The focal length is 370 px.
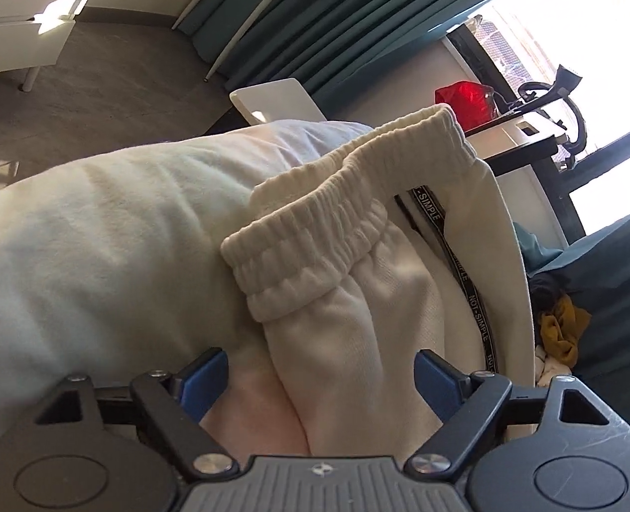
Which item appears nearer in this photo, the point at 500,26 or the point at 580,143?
the point at 580,143

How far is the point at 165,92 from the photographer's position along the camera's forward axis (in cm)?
133.4

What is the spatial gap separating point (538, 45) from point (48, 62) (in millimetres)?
1856

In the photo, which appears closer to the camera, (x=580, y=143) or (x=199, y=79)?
(x=580, y=143)

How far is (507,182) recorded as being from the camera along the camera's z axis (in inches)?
55.63

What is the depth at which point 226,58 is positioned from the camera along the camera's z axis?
62.05 inches

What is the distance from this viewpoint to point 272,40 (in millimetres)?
1488

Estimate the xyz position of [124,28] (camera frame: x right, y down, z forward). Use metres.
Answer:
(-0.860, -1.030, 1.290)

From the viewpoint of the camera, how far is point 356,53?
138.5 cm

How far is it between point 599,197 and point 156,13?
225.7 cm

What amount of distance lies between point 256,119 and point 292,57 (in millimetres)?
913

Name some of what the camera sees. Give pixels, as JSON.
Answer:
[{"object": "cream sweatpants", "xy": [369, 268]}, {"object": "white bed", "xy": [70, 243]}, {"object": "black printed ribbon", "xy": [464, 278]}]

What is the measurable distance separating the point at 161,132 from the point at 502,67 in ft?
4.737

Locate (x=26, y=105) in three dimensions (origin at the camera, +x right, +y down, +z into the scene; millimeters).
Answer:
(-878, -464, 812)

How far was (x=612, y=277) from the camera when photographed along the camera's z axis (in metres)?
1.218

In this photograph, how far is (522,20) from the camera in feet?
4.012

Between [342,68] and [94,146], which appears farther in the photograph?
[342,68]

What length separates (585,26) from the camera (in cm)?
110.3
